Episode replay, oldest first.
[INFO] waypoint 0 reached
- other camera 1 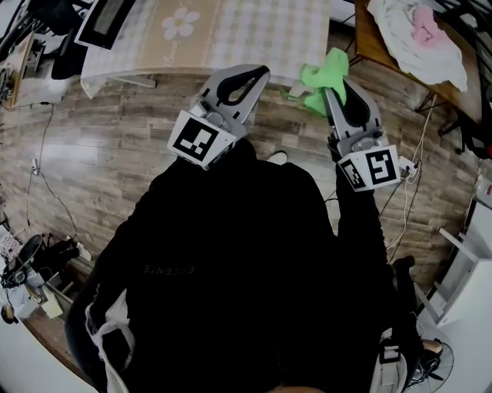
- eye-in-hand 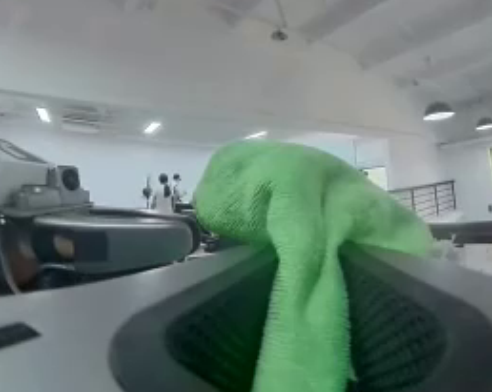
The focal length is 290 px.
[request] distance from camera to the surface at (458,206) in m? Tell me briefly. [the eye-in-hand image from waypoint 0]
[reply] Looks like 5.69 m.
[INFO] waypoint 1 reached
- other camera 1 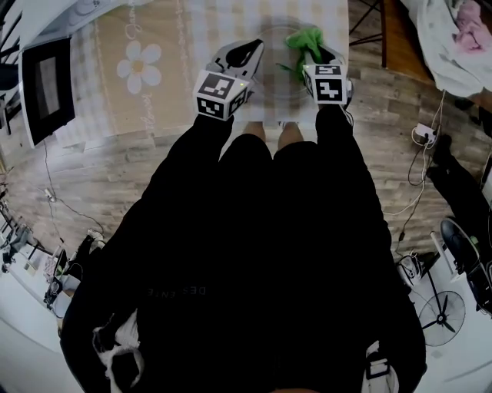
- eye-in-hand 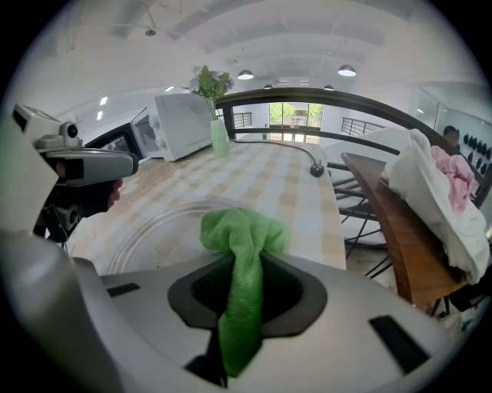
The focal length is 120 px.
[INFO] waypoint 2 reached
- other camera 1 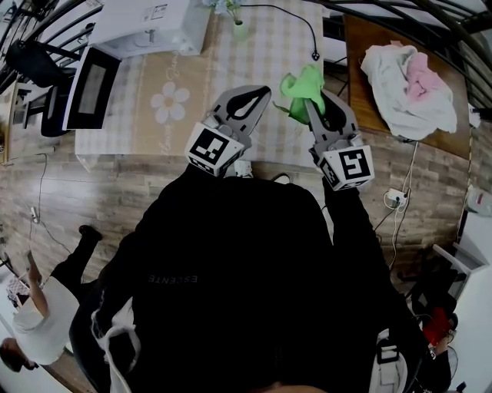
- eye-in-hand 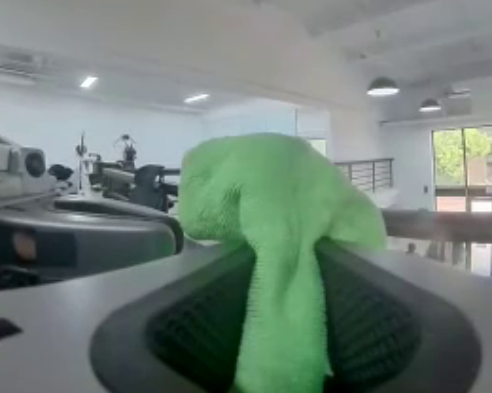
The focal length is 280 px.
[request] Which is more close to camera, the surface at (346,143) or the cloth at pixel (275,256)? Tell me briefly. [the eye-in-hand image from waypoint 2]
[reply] The nearer one is the cloth at pixel (275,256).
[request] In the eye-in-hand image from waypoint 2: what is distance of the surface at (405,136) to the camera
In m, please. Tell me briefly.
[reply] About 5.83 m from the camera.
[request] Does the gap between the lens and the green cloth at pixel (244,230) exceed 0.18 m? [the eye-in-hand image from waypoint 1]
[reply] no
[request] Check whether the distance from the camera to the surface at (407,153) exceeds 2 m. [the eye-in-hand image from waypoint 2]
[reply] yes
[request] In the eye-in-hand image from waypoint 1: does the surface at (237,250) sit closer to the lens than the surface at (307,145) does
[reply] yes
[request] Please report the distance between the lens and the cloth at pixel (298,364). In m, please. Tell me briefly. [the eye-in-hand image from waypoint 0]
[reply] Approximately 0.11 m.
